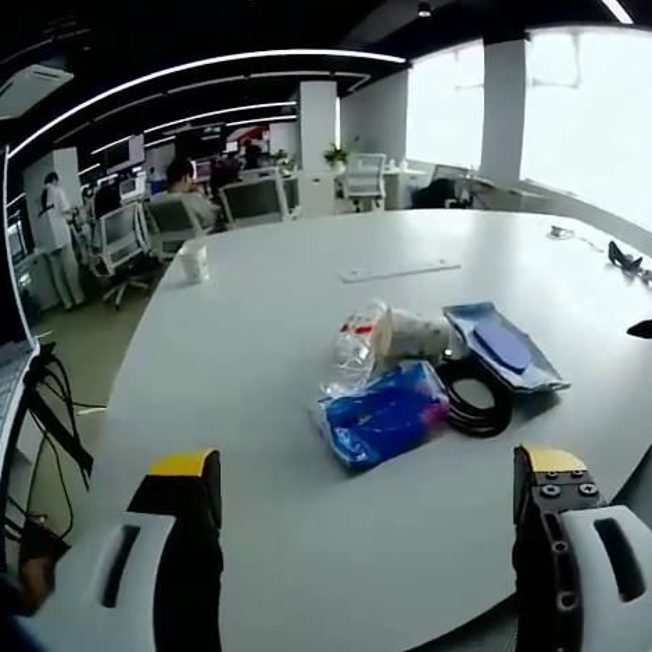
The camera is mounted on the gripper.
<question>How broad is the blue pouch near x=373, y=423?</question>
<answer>81 millimeters</answer>
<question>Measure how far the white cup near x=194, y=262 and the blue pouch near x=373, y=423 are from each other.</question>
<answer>545 millimeters</answer>
